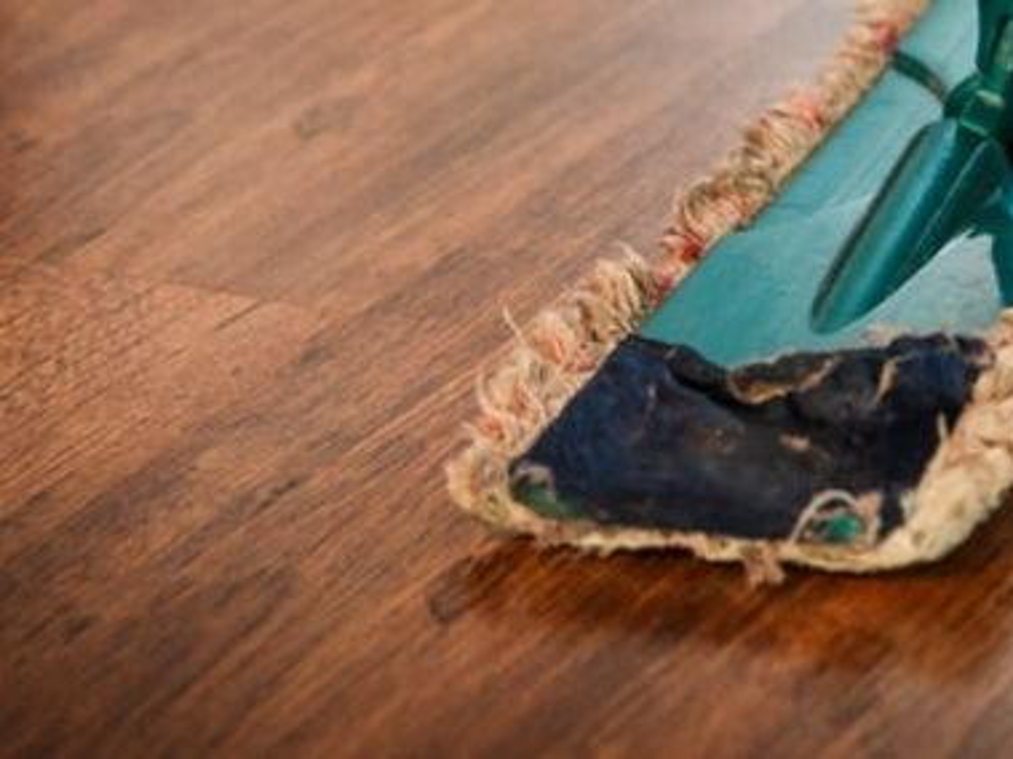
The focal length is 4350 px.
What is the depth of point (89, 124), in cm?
161.4
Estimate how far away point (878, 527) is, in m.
1.282
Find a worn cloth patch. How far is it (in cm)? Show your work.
Pixel: (749, 436)
Edge pixels: (514, 469), (963, 404)
Apparent size = sqrt((963 - 514)**2 + (469 - 404)**2) = 454 px
Physical size ~ 13.8 cm
Depth = focal length * physical size / apparent size = 4350 * 13.8 / 454 = 132.2 cm
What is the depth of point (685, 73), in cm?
161.1
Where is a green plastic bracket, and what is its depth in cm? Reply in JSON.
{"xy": [1011, 215], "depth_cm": 143.1}
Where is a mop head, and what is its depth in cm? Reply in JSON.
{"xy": [872, 394], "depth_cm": 132.2}
